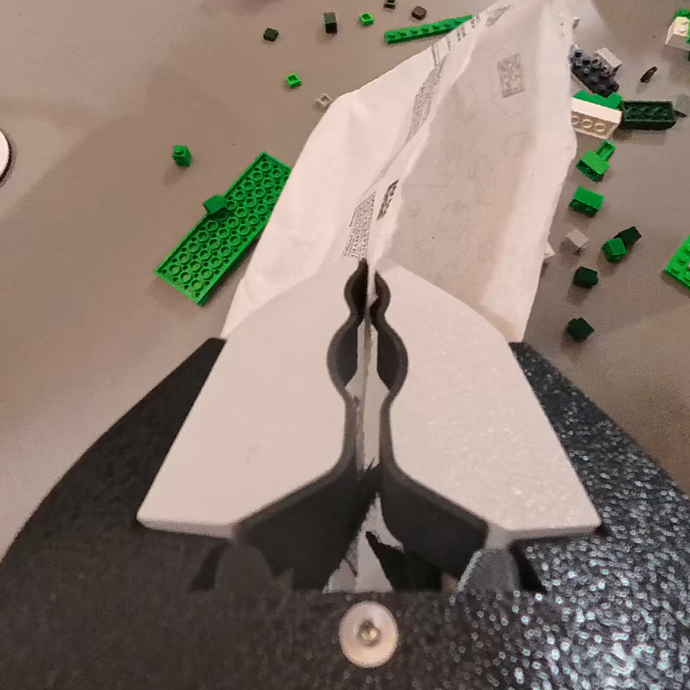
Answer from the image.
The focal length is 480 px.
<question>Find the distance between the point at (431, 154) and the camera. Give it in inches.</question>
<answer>5.1</answer>
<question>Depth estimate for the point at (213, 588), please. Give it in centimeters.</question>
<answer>6.2</answer>
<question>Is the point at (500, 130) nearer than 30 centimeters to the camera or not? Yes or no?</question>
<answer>yes</answer>
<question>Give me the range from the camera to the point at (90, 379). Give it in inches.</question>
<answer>10.2</answer>
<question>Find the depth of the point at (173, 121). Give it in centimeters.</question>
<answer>29.6</answer>
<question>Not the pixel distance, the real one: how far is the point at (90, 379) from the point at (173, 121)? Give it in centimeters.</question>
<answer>16.4</answer>
